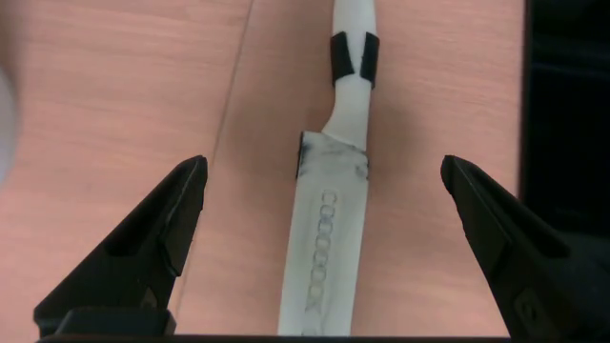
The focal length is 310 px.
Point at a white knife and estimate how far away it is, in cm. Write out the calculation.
Pixel: (320, 272)
Edge pixels: (299, 164), (367, 172)
Size in pixels = √((367 − 299)² + (172 − 164)²) = 68 px
True size ≈ 4.4 cm
Distance from the camera = focal length × true size ÷ size in pixels = 310 × 4.4 ÷ 68 = 20.1 cm
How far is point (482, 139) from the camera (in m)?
0.21
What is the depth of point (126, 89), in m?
0.23
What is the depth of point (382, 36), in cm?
23.0
